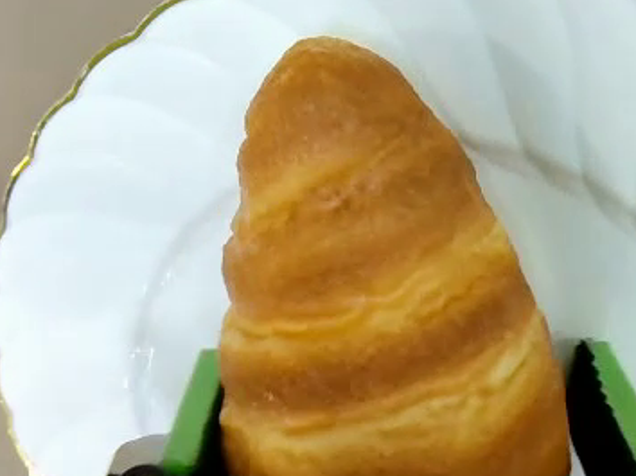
Given 20 cm, is the bread @ (376, 293) nearer the camera than that?
A: Yes B: No
A

What distance is there between the bread @ (376, 293) and point (45, 123)?
A: 8 cm B: 1 cm C: 2 cm D: 4 cm
A

distance camera point (482, 20)
A: 5 cm B: 11 cm C: 2 cm D: 1 cm
B

Would point (227, 257) be more than 25 cm from the camera in this shot?
A: No B: Yes
A

Is point (419, 440) nearer the camera than point (45, 123) is?
A: No B: Yes
B

How far is point (574, 142) from me, looking through this camera?
A: 12 cm B: 7 cm
A

